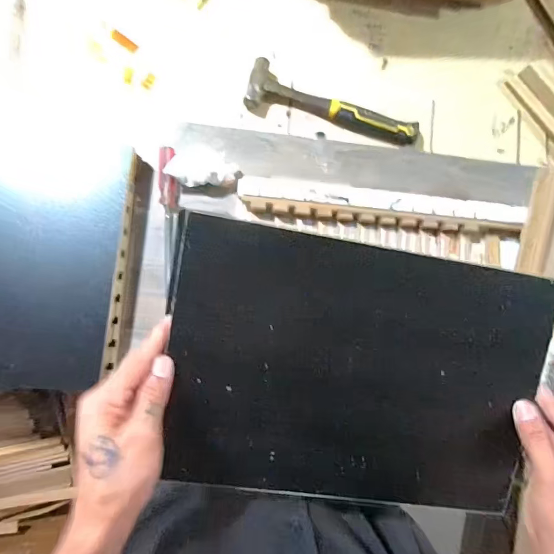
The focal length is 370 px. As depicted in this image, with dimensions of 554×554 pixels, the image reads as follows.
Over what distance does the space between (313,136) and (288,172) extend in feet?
0.25

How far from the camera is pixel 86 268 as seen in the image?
64.5 centimetres

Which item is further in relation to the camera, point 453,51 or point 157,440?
point 453,51

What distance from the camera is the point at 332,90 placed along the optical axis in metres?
0.61

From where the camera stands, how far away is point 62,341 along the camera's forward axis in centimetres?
63.2

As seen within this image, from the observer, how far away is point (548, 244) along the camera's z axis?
548 millimetres

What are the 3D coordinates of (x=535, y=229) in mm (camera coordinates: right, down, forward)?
(384, -71, 551)

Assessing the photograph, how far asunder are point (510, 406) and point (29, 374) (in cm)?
66.7

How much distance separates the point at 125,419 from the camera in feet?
0.87

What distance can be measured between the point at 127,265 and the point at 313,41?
1.515 ft

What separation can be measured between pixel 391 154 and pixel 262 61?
0.25m

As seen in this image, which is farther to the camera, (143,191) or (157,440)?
(143,191)

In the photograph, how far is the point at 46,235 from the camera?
58.7cm

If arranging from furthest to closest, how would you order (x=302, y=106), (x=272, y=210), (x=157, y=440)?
(x=302, y=106) → (x=272, y=210) → (x=157, y=440)

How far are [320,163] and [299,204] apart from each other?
0.326ft

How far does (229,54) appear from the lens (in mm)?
588

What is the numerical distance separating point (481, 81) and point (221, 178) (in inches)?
18.48

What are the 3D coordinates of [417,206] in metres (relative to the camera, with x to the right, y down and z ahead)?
(0.205, -0.103, 0.542)

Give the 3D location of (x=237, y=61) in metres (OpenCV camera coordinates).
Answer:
(-0.062, -0.341, 0.589)

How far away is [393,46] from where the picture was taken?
61.2 cm

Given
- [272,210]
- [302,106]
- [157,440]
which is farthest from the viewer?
[302,106]

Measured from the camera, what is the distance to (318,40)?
23.71 inches

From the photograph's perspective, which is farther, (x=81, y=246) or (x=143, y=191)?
(x=81, y=246)
